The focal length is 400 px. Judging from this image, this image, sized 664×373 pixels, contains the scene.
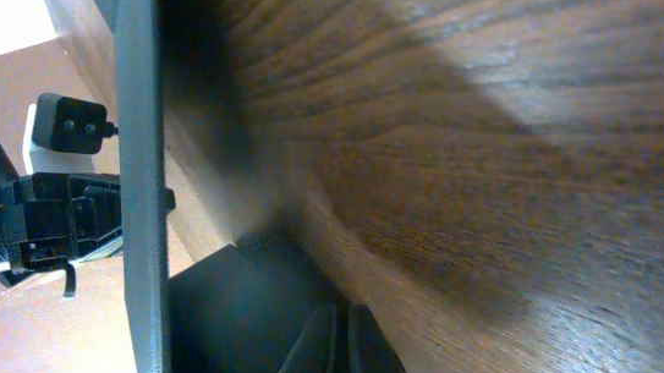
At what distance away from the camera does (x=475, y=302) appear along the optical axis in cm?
8.7

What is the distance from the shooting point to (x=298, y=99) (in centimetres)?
10.3

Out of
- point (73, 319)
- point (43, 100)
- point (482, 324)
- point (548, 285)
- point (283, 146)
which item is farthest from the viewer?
point (73, 319)

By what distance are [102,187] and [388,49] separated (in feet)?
0.983

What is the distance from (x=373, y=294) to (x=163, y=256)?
0.067 m

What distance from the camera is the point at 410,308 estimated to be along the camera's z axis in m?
0.115

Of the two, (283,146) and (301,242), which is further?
(301,242)

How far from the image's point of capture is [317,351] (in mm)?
69

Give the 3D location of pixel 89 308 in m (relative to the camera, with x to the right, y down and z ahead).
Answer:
(-0.506, 0.255, 0.842)

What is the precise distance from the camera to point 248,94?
13.0 cm

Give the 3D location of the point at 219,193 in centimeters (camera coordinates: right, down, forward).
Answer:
(-7.1, 0.5, 25.2)

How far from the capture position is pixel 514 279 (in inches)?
2.86

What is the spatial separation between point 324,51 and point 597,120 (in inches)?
2.15

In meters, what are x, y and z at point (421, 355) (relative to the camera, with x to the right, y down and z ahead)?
(0.029, 0.055, 0.128)

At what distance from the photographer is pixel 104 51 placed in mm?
371

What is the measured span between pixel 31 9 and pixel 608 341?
0.858 m

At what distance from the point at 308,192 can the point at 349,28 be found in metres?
0.065

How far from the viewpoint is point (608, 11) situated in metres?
0.040

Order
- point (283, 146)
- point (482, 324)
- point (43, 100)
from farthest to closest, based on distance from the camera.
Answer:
point (43, 100), point (283, 146), point (482, 324)

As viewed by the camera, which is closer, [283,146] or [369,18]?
[369,18]

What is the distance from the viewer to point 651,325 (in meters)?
0.054
